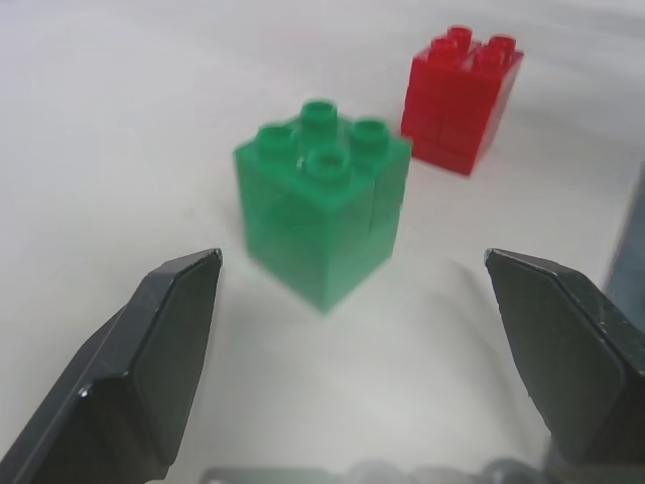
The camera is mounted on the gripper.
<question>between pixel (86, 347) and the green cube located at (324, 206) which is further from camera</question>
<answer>Measured from the camera, the farther of pixel (86, 347) and the green cube located at (324, 206) is the green cube located at (324, 206).</answer>
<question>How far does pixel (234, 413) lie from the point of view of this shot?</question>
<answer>The estimated depth of pixel (234, 413) from the camera is 8.8 centimeters.</answer>
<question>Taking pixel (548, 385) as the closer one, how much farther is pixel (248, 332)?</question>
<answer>Relative to pixel (548, 385), pixel (248, 332) is further back by 2.9 centimeters.</answer>
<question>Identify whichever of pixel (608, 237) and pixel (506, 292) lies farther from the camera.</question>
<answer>From the camera's viewpoint, the farther of pixel (608, 237) and pixel (506, 292) is pixel (608, 237).</answer>
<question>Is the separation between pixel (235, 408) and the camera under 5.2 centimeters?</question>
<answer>no</answer>
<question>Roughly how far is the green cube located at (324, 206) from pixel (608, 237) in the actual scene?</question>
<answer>The distance separating the green cube located at (324, 206) and pixel (608, 237) is roughly 10.9 centimeters.</answer>
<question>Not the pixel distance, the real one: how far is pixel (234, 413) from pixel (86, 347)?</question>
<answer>The real-world distance between pixel (234, 413) and pixel (86, 347) is approximately 3.7 centimeters.</answer>
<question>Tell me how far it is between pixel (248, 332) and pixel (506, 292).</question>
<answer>Between pixel (248, 332) and pixel (506, 292), the distance is 6.5 centimeters.</answer>
